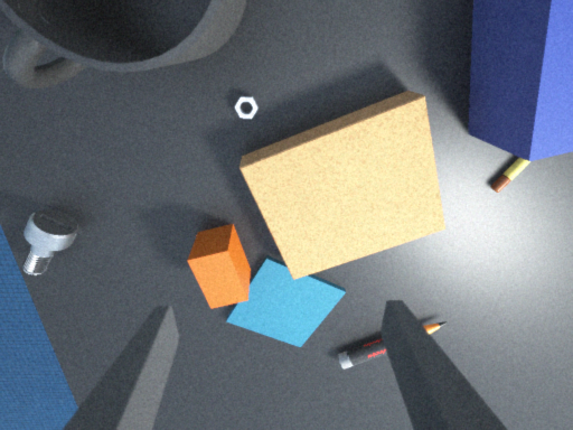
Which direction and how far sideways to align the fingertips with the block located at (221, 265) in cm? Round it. left: 4 centimetres
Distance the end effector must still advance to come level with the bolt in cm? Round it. about 12 centimetres
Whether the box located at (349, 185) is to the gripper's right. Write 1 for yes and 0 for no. 1
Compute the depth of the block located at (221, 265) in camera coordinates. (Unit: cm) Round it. about 23 centimetres
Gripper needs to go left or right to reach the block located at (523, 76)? right
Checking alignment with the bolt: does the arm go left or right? left
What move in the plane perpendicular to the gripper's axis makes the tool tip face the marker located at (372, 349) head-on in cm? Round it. right: 9 centimetres, down: 20 centimetres
